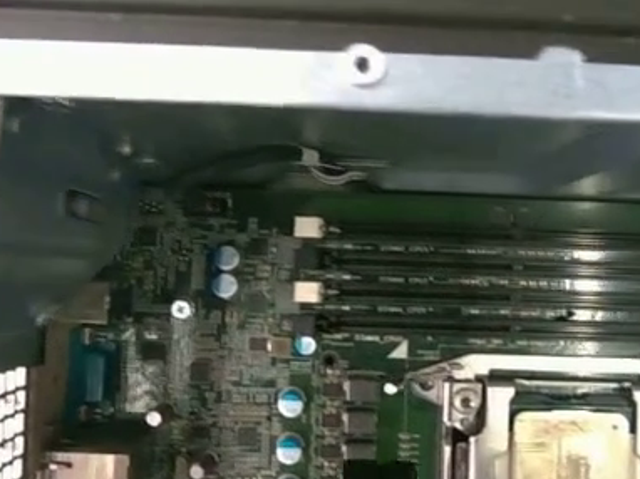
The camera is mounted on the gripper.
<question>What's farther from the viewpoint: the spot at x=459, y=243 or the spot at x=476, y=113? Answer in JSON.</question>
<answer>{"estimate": "spot at x=459, y=243"}</answer>
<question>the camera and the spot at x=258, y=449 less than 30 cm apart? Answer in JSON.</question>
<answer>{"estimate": true}</answer>
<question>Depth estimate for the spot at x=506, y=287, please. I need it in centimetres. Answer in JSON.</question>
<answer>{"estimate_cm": 22.2}</answer>
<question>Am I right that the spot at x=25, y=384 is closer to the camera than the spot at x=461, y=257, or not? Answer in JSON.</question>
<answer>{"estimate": true}</answer>
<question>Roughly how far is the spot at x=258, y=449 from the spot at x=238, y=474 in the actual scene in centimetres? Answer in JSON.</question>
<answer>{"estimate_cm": 1.1}</answer>
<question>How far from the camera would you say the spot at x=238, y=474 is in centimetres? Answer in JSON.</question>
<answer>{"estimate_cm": 22.0}</answer>
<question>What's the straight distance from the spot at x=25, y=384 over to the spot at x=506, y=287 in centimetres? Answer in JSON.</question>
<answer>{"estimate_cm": 15.0}</answer>
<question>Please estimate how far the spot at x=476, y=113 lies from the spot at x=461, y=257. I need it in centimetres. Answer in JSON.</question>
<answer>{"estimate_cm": 15.1}</answer>
